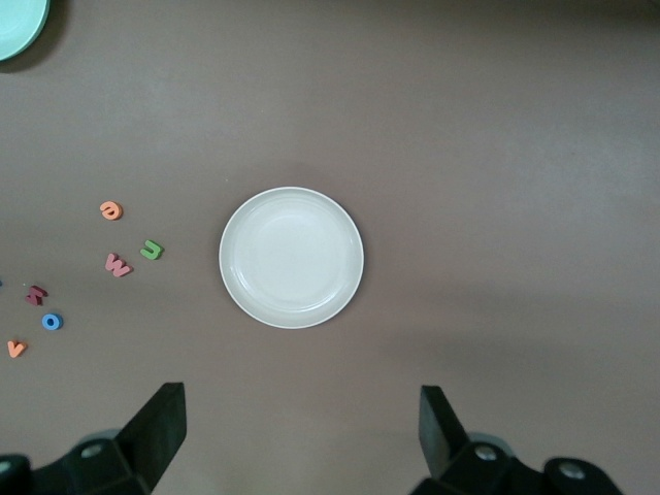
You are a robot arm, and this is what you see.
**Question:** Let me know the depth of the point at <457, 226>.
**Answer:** 56.4 cm

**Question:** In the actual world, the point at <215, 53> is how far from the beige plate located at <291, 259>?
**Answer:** 29.7 cm

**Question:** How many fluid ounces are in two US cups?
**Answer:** 16 fluid ounces

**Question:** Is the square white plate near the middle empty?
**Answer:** It's empty, but it's round.

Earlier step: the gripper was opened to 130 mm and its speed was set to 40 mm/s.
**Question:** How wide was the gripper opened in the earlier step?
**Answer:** The gripper was opened to 130 mm.

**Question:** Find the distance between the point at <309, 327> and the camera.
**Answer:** 59.1 cm

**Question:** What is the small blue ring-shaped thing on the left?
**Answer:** A toy letter O, or maybe a zero

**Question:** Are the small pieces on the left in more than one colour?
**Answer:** Yes, they come in several different colours.

